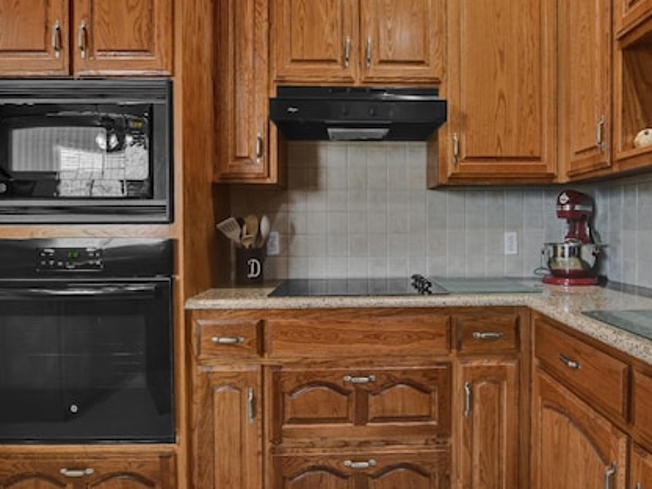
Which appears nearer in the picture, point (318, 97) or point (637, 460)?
point (637, 460)

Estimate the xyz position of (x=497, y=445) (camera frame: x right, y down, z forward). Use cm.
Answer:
(66, 77, 204)

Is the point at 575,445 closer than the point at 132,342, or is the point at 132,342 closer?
the point at 575,445

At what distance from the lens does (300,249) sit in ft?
8.74

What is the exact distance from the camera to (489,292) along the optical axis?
212cm

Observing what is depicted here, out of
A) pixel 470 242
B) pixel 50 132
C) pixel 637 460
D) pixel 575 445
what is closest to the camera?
pixel 637 460

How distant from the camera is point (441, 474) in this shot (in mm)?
2066

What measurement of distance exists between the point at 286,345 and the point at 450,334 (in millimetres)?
630

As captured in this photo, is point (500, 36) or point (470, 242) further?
point (470, 242)

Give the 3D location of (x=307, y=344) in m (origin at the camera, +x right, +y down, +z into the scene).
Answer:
(-0.06, 0.37, 2.04)

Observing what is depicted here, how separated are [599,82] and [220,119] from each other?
1.56 meters

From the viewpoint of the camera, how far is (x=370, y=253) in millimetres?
2661

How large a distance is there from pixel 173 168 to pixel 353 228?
1.00m

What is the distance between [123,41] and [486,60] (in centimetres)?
149

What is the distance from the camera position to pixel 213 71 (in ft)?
7.34

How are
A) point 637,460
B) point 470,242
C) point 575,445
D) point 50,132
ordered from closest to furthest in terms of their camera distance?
point 637,460 → point 575,445 → point 50,132 → point 470,242

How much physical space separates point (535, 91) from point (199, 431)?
1.96 m

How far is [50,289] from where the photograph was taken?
1993 millimetres

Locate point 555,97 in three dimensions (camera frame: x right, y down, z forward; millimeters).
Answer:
(1029, -655, 2217)

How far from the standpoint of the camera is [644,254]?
6.88 feet

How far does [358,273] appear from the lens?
2.67 metres

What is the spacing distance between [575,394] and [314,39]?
1707 mm

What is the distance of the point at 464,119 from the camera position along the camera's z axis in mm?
2253
